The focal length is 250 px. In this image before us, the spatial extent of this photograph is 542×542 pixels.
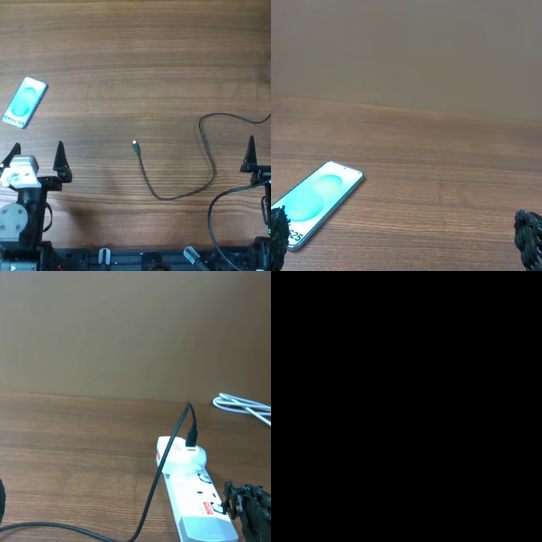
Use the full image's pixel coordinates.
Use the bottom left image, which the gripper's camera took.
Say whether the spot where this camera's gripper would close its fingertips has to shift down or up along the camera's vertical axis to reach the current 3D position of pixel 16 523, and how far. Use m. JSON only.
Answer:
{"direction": "down", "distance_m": 0.102}

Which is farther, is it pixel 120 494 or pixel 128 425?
pixel 128 425

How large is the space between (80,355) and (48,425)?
0.644ft

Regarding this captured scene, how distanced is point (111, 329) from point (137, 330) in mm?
62

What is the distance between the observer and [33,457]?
384 millimetres

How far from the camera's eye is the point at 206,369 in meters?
0.63

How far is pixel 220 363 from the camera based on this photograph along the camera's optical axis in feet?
2.06

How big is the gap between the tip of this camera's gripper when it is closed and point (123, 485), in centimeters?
27.5

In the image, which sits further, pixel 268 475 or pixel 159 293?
pixel 159 293

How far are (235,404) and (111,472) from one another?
0.41 meters

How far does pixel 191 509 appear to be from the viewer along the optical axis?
0.30 metres

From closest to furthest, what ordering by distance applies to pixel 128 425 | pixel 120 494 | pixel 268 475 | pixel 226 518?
pixel 226 518
pixel 120 494
pixel 268 475
pixel 128 425

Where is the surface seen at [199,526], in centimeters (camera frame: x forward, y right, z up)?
(27.5, 7.0, -13.4)

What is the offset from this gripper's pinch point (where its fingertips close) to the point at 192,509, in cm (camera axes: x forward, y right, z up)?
(20.3, 7.3, -8.9)

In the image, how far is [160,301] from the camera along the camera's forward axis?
55.0cm

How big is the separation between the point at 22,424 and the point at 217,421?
0.43 metres

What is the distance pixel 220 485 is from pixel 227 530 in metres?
0.11

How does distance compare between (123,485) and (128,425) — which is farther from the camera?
(128,425)

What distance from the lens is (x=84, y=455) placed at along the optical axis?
0.41 meters

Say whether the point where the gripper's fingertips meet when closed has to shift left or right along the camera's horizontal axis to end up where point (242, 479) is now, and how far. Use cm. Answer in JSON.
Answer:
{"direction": "right", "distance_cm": 17.9}

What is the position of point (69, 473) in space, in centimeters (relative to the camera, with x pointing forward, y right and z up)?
(36.3, -10.0, -10.2)

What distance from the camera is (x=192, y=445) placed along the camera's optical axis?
365 mm

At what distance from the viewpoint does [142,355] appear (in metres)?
0.60

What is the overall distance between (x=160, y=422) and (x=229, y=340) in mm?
267

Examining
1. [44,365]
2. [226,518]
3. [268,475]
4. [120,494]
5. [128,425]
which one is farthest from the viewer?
[44,365]

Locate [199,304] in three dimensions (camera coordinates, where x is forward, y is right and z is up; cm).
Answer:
(56.1, 14.4, 23.2)

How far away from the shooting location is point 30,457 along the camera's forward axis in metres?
0.38
